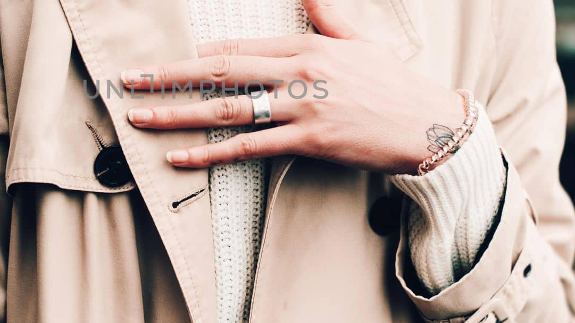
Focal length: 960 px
length (the rose gold beaded bracelet): 7.3 cm
